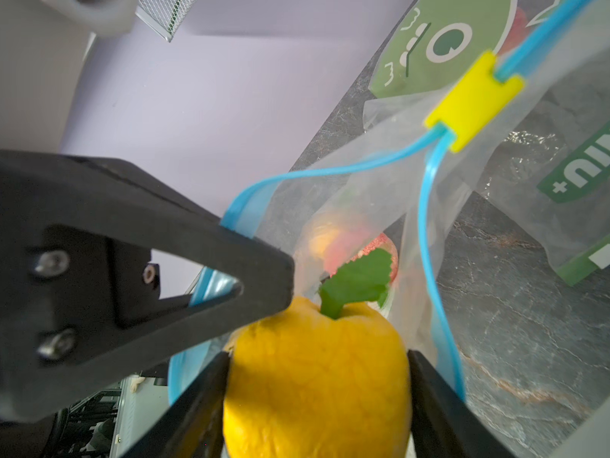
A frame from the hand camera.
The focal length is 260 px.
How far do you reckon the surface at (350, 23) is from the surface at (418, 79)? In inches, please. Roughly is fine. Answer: 13 in
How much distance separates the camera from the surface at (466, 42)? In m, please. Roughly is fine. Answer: 0.25 m
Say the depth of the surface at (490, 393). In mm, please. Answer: 200 mm
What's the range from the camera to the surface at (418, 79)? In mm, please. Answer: 283 mm
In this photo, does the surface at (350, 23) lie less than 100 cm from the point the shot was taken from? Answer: yes
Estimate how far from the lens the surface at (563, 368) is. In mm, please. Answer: 175 mm
